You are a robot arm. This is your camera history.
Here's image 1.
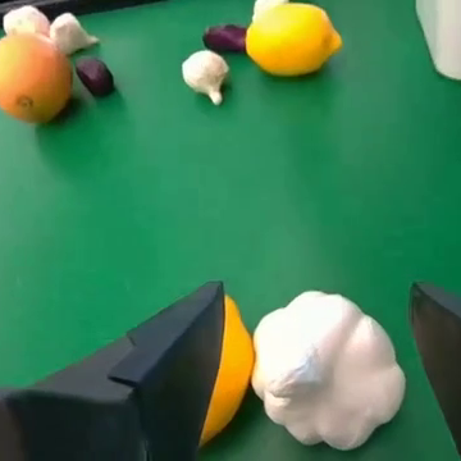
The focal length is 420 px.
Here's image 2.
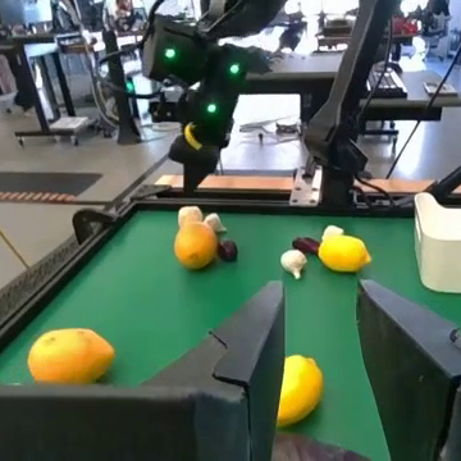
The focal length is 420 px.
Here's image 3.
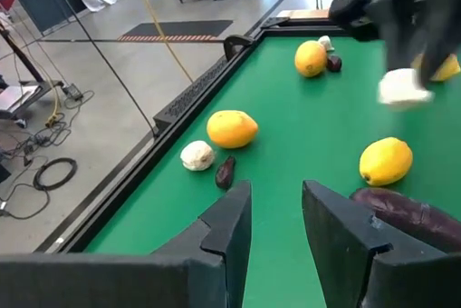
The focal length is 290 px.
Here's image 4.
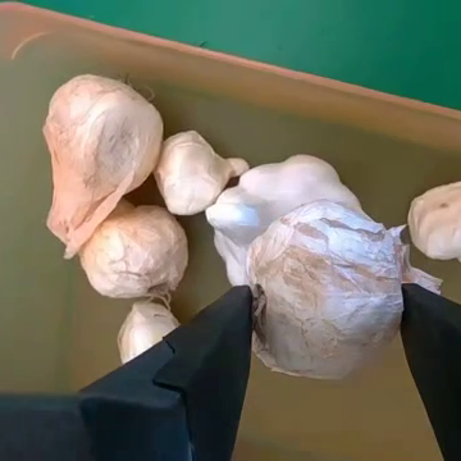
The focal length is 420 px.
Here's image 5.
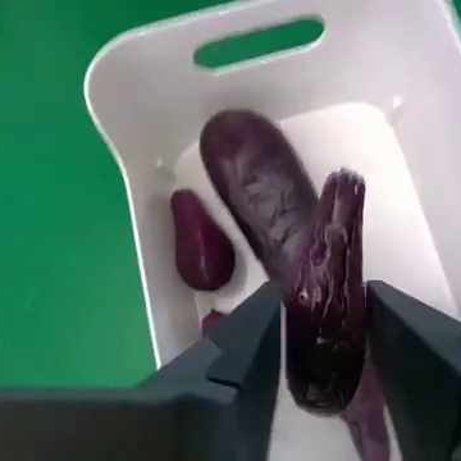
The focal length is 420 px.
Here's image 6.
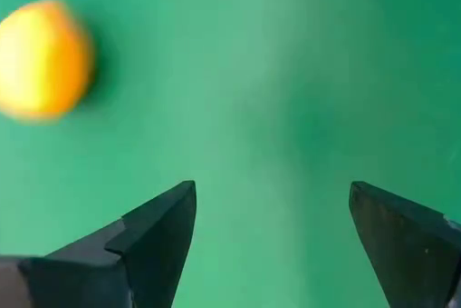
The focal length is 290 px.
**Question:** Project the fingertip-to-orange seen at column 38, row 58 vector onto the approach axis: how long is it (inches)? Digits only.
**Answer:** 3.9

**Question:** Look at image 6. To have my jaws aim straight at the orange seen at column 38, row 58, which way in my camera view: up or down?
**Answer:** up

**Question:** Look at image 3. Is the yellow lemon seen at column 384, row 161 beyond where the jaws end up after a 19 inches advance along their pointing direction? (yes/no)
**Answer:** no

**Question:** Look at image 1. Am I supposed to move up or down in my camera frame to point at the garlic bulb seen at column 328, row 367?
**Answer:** down

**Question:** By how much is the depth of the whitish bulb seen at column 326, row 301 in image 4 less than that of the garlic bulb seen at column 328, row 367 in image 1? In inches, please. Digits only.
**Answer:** 1.8

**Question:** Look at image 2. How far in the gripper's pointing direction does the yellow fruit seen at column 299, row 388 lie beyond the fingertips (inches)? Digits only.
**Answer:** 7.5

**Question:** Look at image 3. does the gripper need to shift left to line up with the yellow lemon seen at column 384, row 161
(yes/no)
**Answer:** no

